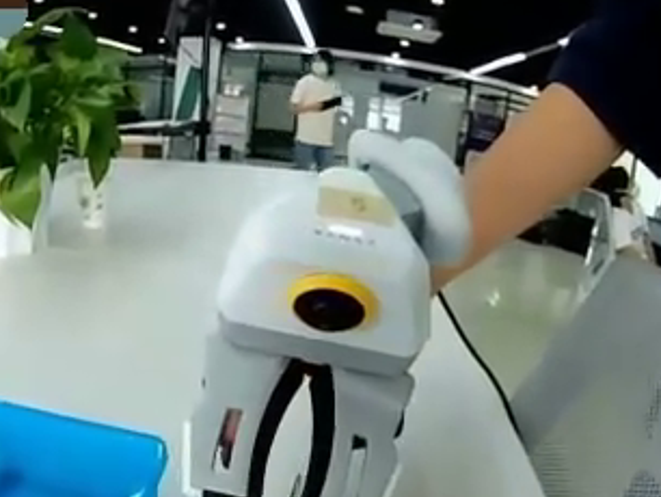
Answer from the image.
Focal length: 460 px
Q1. Which sits closer to the camera, the spot at pixel (361,9) or the spot at pixel (76,329), in this frame?
A1. spot at pixel (76,329)

Q2. Depth to the spot at pixel (35,87), please. Report lengths in centimetres. Just the number.
A2. 42.2

Q3. hey which is further back, the spot at pixel (260,469) or the spot at pixel (433,115)
A3. spot at pixel (433,115)

Q4. Which object, the spot at pixel (322,333) or the spot at pixel (405,85), has more distance to the camera?
A4. spot at pixel (405,85)

